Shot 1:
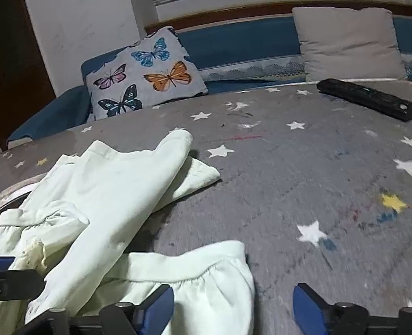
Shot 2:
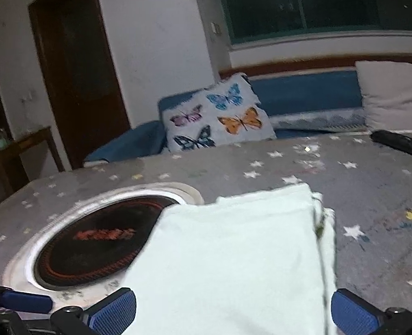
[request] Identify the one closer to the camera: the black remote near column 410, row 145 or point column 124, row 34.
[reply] The black remote near column 410, row 145.
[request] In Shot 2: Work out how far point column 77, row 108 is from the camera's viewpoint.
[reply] 270.8 cm.
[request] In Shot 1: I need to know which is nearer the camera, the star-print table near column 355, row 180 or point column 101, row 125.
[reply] The star-print table near column 355, row 180.
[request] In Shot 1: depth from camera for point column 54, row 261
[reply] 19.7 cm.
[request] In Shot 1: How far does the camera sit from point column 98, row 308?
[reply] 16.8 cm.
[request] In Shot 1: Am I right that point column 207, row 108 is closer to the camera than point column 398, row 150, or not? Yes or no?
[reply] No.
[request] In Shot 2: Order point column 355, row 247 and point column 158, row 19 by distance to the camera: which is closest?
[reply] Point column 355, row 247.
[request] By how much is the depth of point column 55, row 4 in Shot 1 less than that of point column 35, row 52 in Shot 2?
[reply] 78.1 cm.
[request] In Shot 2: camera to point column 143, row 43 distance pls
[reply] 215.9 cm.
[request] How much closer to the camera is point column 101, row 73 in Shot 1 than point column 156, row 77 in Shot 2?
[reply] 59.0 cm.
